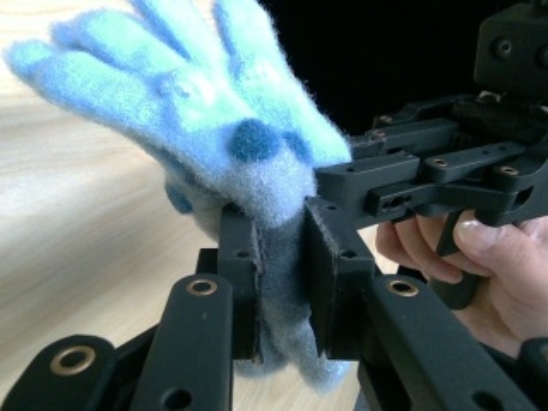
Input: Which has the lower depth value, the spot at pixel [154, 254] or the spot at pixel [269, 185]?
Output: The spot at pixel [269, 185]
Input: Which has the lower depth value, the spot at pixel [302, 290] or the spot at pixel [418, 266]?
Output: The spot at pixel [302, 290]
Input: Which has the lower depth value, the spot at pixel [204, 160] or the spot at pixel [370, 180]?
Output: The spot at pixel [204, 160]
Input: Let me know the depth of the spot at pixel [252, 35]. No need to be exact.
Output: Roughly 4 inches
